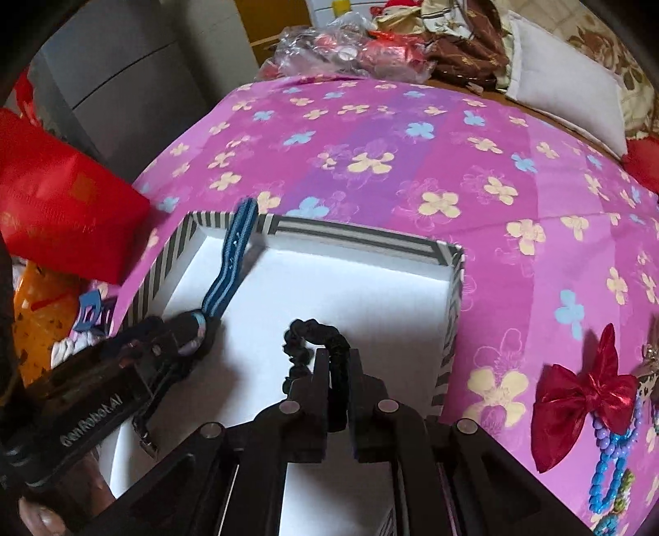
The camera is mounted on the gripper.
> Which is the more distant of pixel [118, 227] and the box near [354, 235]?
pixel [118, 227]
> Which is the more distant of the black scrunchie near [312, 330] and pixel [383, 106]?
pixel [383, 106]
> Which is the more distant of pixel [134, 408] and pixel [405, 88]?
pixel [405, 88]
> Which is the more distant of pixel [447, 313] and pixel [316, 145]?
pixel [316, 145]
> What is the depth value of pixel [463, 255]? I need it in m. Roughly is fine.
approximately 0.13 meters
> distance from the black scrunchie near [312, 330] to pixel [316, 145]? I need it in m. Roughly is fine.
approximately 0.24 meters
